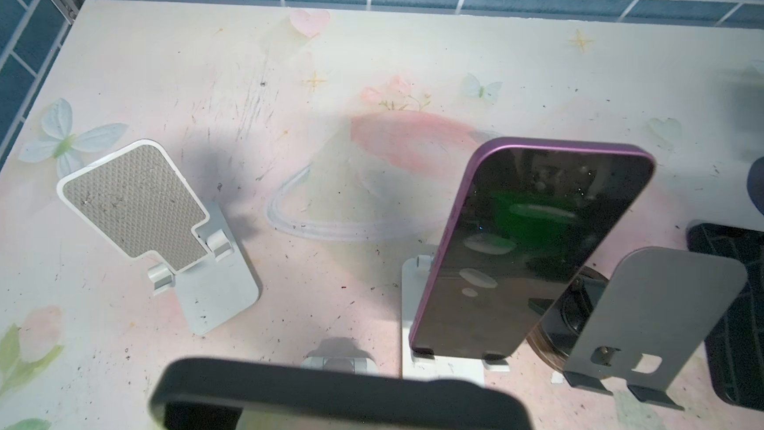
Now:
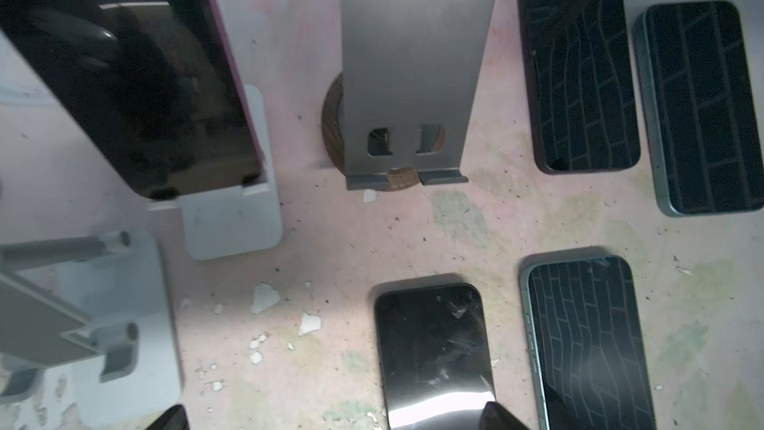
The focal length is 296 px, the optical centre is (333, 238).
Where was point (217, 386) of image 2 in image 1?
out of view
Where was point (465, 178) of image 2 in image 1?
[678, 405]
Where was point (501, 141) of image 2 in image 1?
hidden
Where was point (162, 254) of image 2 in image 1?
hidden
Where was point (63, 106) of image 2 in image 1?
[428, 301]
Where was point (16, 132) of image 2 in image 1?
[285, 254]
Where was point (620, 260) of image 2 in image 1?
out of view
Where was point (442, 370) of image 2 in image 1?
out of view
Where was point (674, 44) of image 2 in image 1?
out of view
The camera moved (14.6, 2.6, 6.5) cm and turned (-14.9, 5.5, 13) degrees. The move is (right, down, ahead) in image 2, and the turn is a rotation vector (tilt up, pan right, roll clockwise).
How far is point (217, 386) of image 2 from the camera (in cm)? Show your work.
Same point in image 1: out of view, so can't triangulate
Depth: about 19.7 cm
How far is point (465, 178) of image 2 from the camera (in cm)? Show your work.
Same point in image 1: (678, 405)
Lens distortion: small, but non-square pixels can throw off triangulation
Depth: about 16.4 cm
